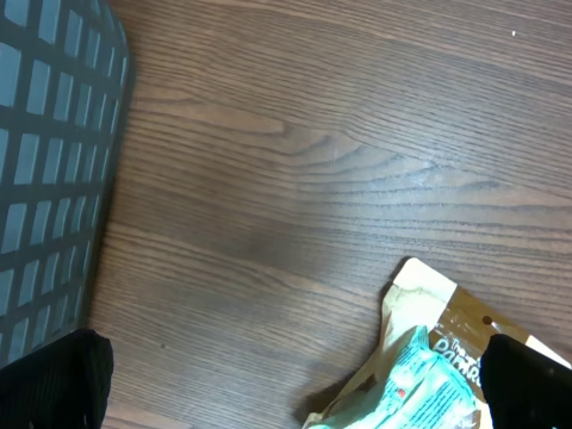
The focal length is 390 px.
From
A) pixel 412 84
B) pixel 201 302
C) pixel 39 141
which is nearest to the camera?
pixel 39 141

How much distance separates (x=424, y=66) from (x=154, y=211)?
0.850 ft

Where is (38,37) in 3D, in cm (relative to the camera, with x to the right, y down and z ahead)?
(-12.2, -8.7, 19.1)

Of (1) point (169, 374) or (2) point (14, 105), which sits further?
(1) point (169, 374)

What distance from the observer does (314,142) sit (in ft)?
1.068

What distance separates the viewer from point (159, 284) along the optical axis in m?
0.344

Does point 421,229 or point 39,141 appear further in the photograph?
point 421,229

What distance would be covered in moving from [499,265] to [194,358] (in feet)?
0.915

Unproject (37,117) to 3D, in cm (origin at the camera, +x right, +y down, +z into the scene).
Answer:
(-13.1, -5.1, 20.4)

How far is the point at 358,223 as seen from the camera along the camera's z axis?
329mm

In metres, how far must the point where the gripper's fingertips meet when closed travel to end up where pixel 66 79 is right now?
0.213

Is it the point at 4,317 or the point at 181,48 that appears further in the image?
the point at 181,48

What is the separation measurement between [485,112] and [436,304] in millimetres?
163

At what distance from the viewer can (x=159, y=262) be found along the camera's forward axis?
342 mm

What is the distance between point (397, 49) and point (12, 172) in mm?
283

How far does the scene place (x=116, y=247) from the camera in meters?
0.343

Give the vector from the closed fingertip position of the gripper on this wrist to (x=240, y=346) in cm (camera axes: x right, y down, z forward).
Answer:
(-4.1, 8.3, 24.9)

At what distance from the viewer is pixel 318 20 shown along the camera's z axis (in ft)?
1.044

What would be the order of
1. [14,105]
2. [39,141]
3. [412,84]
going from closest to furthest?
1. [14,105]
2. [39,141]
3. [412,84]

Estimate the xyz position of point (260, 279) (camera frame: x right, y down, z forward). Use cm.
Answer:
(-2.2, 5.7, 33.8)

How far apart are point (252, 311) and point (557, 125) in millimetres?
300

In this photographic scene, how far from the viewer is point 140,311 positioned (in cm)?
34.7

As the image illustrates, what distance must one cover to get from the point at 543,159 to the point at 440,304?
14.9 centimetres

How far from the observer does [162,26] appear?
32.6 centimetres

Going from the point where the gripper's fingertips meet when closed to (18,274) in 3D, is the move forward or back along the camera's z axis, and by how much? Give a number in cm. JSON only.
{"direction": "forward", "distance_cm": 12.3}

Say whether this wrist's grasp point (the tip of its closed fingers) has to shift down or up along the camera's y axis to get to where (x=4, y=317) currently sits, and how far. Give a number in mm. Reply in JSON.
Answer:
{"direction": "down", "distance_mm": 23}

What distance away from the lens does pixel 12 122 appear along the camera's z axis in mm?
186
